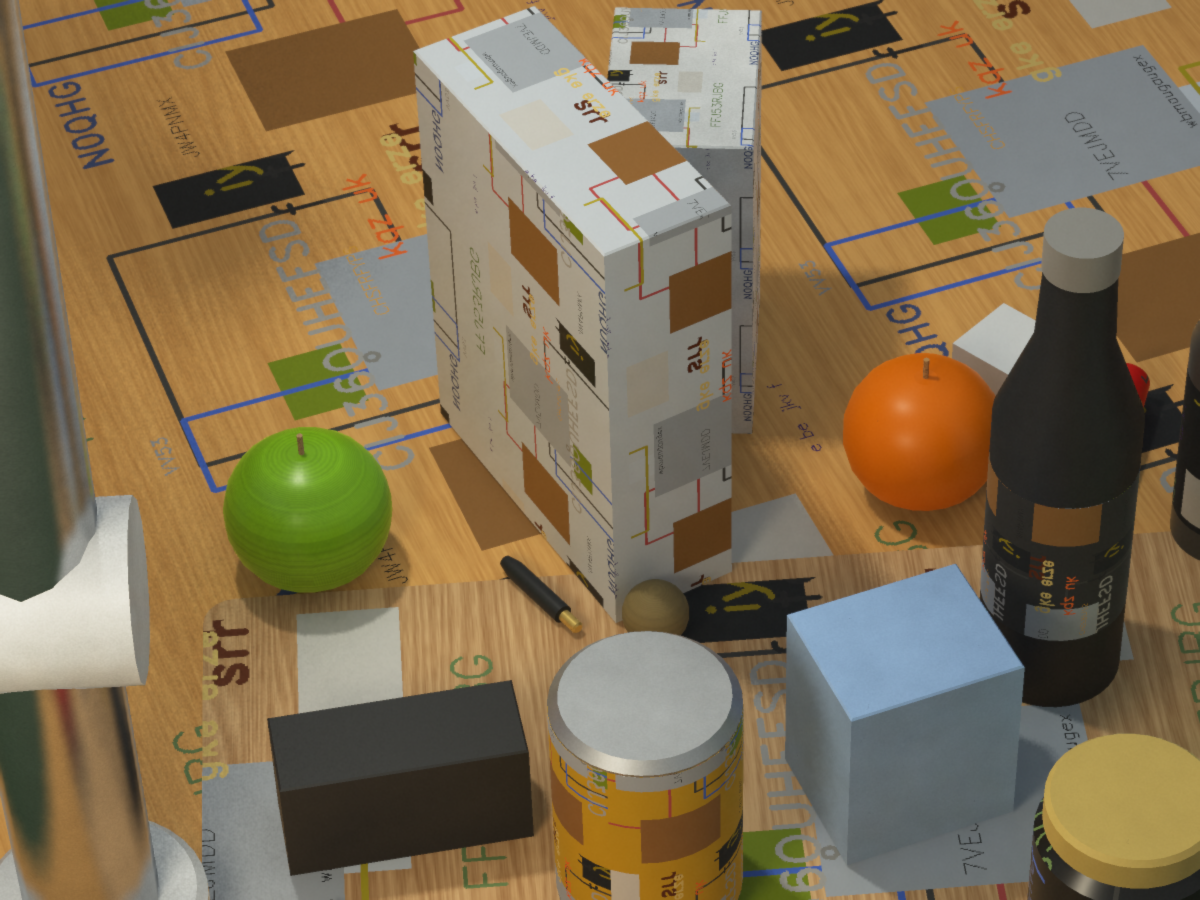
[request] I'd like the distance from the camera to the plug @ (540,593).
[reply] I'd estimate 1.55 meters.
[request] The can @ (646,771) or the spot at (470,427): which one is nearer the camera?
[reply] That's the can @ (646,771).
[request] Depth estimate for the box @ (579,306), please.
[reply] It's 1.45 meters away.
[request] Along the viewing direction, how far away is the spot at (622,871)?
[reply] It's roughly 1.38 meters from the lens.
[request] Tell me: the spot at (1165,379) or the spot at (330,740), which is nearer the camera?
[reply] The spot at (330,740) is closer.
